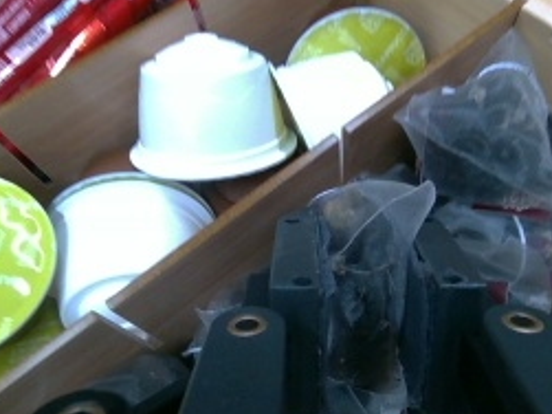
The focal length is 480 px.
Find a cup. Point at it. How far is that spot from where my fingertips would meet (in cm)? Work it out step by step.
Where the fingertips would meet: pixel (351, 239), depth ≈ 11.2 cm
Cup: pixel (216, 135), depth ≈ 13.4 cm
Ahead = object depth − fingertip depth = 13.4 − 11.2 = 2.2 cm
Right of the fingertips ≈ -3.6 cm
Down from the fingertips ≈ -2.8 cm
Distance = √(ahead² + right² + down²) = √(2.2² + (-3.6)² + (-2.8)²) = 5.1 cm
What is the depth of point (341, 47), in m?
0.158
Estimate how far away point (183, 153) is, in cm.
13.5
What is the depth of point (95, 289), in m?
0.122
